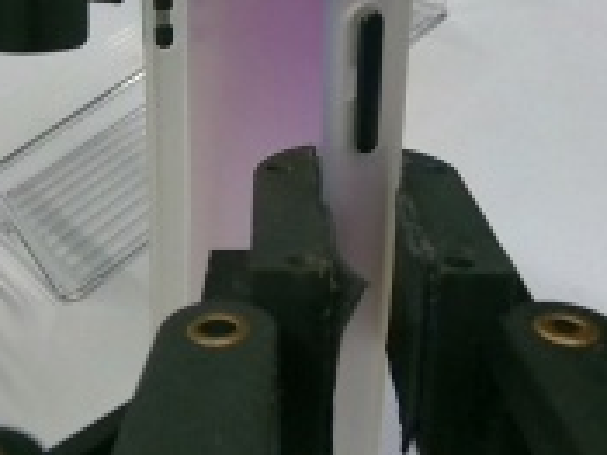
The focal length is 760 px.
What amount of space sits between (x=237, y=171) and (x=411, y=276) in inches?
2.11

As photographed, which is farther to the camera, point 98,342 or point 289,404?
point 98,342

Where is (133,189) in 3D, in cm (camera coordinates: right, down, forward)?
(-7.8, -1.8, 34.5)

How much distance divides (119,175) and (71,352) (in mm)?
101

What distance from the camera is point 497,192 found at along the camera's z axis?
11.71 inches

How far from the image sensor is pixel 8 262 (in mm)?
331

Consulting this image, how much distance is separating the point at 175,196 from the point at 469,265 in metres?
0.073

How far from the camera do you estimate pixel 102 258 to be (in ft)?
1.040

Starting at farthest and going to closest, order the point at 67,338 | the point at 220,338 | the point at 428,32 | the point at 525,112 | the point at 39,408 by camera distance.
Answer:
the point at 428,32
the point at 525,112
the point at 67,338
the point at 39,408
the point at 220,338

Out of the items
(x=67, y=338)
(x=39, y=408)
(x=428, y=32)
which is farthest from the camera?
(x=428, y=32)

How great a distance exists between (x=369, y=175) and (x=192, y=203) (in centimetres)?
6.2

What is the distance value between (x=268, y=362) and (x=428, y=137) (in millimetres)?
274

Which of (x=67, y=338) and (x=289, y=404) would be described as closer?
(x=289, y=404)

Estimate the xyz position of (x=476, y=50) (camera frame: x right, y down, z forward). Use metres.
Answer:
(0.086, -0.088, 0.370)

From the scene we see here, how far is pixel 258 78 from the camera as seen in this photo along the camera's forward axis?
0.115m

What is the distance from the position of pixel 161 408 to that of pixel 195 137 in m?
0.073

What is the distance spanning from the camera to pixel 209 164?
13.0 centimetres

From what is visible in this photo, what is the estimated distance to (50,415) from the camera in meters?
0.267

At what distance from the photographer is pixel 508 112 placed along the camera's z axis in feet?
1.084

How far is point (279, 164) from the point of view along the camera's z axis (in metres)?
0.097

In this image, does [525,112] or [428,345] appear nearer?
[428,345]

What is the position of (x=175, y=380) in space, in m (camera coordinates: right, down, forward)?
(-0.011, 0.013, 0.064)

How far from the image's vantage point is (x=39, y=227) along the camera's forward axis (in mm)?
340
